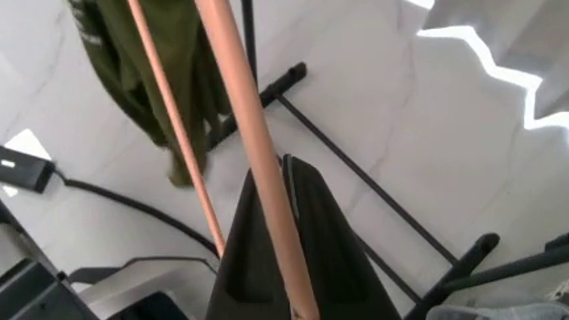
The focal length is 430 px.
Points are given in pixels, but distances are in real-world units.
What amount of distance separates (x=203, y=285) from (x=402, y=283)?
53.5 cm

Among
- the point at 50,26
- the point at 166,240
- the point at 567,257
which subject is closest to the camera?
the point at 567,257

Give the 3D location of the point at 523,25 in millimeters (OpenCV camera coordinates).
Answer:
(644, -363, 1229)

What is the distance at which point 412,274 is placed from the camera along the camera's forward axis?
1123 millimetres

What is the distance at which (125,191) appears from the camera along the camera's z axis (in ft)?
3.927

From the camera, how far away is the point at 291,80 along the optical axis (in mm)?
1326

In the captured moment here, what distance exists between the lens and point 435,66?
1383 millimetres

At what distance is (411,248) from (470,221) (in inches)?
7.20

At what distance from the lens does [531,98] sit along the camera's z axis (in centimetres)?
133.8

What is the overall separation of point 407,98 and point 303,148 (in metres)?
0.360

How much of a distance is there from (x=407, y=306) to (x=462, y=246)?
0.737 feet

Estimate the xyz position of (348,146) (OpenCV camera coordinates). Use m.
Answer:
(0.182, -0.037, 1.268)

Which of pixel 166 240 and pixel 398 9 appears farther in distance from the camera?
pixel 398 9

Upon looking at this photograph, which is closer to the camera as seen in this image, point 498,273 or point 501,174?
point 498,273

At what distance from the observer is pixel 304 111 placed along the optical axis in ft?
4.300

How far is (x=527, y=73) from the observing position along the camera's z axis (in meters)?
1.331

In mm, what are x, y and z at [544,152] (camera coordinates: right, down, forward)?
(738, -20, 1280)

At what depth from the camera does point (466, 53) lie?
4.605ft

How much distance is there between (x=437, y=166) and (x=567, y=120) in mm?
402

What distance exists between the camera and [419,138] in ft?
4.212

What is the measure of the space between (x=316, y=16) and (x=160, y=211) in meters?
0.820

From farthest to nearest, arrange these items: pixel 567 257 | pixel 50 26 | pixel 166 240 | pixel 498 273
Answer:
pixel 50 26
pixel 166 240
pixel 498 273
pixel 567 257
